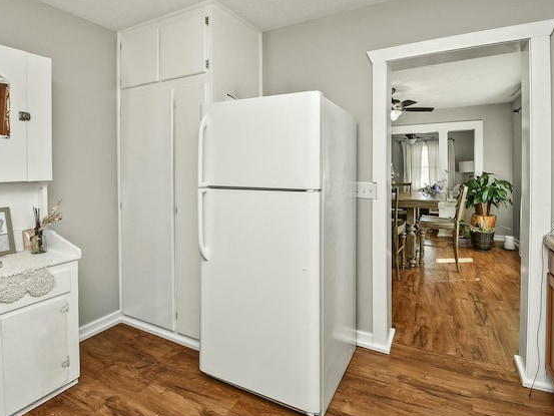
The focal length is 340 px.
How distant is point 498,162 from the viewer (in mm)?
6060

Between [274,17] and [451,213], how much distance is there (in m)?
5.76

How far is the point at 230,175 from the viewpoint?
192 cm

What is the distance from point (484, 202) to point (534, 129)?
4.23 meters

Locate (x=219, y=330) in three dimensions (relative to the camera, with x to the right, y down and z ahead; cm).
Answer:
(-33, 71, 201)

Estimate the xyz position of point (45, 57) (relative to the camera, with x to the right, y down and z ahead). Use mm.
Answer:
(-1488, -967, 2218)

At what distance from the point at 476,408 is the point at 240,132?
1.95 meters

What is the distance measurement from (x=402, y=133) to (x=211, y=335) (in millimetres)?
5976

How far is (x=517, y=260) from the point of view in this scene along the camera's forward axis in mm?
4860

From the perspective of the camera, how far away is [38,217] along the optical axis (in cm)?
216

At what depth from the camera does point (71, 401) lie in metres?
1.92

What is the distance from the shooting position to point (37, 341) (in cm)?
185

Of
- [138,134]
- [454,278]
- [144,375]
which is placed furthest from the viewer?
[454,278]

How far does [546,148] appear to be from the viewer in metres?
1.90

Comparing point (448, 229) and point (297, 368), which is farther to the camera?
point (448, 229)

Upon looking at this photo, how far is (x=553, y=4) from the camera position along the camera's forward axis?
189cm

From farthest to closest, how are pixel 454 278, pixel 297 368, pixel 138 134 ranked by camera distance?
pixel 454 278
pixel 138 134
pixel 297 368

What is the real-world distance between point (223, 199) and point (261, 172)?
0.96ft

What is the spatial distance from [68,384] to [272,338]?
127 centimetres

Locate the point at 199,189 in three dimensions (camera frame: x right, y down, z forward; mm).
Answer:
(-446, -105, 1993)

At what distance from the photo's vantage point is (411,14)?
2.23m

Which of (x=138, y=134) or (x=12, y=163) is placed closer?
(x=12, y=163)

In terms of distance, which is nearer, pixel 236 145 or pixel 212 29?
pixel 236 145
